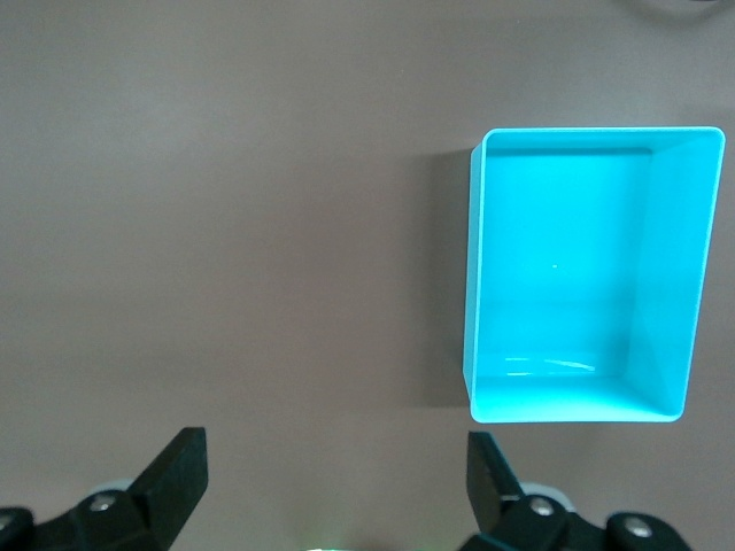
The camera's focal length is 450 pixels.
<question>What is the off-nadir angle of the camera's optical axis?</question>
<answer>about 12°</answer>
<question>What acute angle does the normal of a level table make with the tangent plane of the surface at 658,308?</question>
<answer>about 4°</answer>
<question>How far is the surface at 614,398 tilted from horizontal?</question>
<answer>about 90°</answer>
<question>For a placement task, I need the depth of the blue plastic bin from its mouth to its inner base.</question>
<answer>about 9.6 cm</answer>
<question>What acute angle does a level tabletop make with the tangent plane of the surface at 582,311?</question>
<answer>about 1°</answer>
